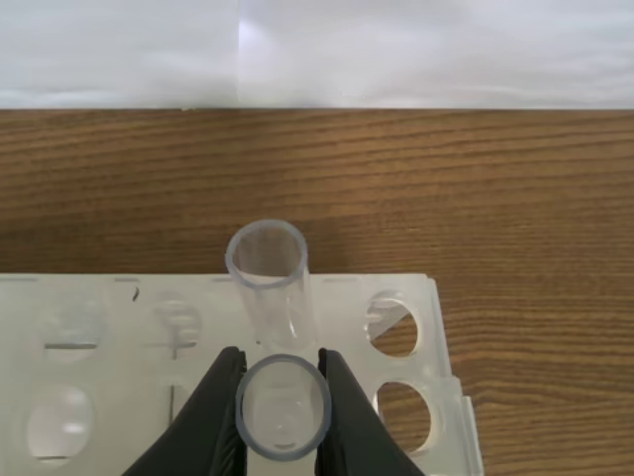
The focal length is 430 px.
Please report the distance between the lens and the spot at pixel x=584, y=352. Answer in centimetres. No need to be exact. Spell it out.
Twenty-three centimetres
Find the depth of the spot at pixel x=74, y=161. Answer in centimetres. No need to be exact. Spell it out.
Twenty-three centimetres
Tell me if the spot at pixel x=334, y=343 is beyond 5 centimetres from the camera. Return a boolean.
True
What's the distance between the spot at pixel x=609, y=335 and the spot at pixel x=74, y=161 in centimetres? No need to be exact. Spell it out.
Thirty centimetres
How distant is the spot at pixel x=584, y=352 from the spot at pixel x=530, y=160 in centimetres? No need to be exact. Spell it out.
Twelve centimetres
camera to the spot at pixel x=93, y=291 distance pls
Answer in centimetres. No need to be exact. Spell it out.
Eleven centimetres
